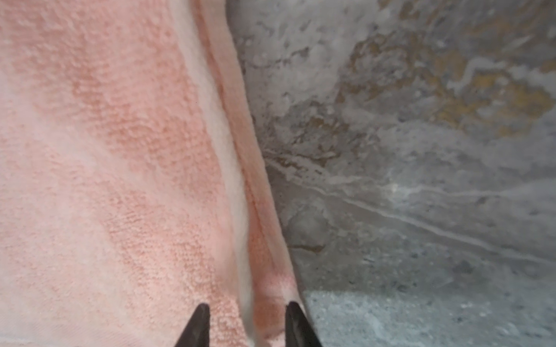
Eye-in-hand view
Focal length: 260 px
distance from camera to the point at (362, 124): 0.079 m.
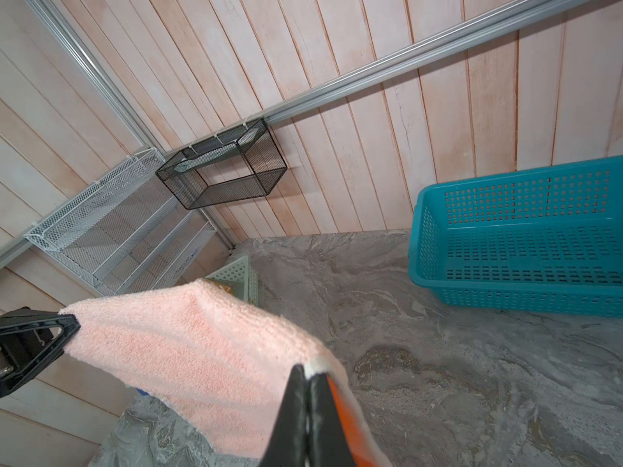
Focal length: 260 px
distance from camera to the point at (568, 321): 0.412 m.
